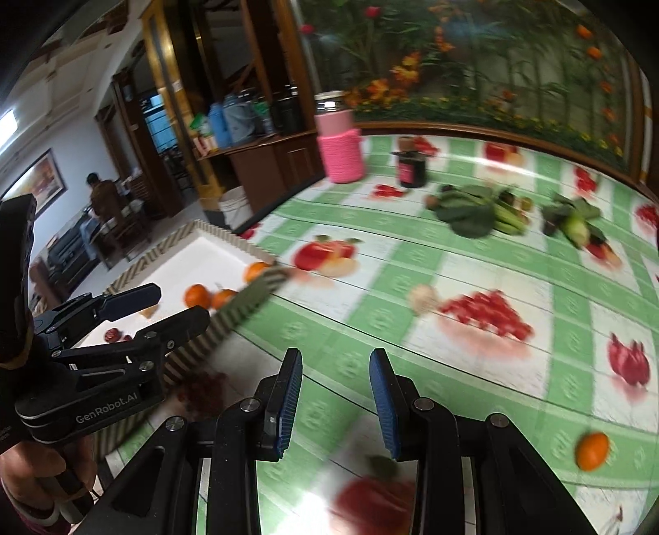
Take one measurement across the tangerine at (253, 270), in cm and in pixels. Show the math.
Real span: about 2.9 cm
Edge pixels: (243, 279), (264, 262)
Span in the image = sqrt((264 - 243)^2 + (279 - 262)^2) = 27 px
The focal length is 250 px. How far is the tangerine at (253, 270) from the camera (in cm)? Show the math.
Distance = focal length * real span / span in the image = 250 * 2.9 / 27 = 26.9 cm
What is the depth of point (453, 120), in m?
0.900
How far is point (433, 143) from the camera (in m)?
0.453
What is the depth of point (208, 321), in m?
0.152
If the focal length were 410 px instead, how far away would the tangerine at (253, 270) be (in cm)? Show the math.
Distance = focal length * real span / span in the image = 410 * 2.9 / 27 = 44.0 cm
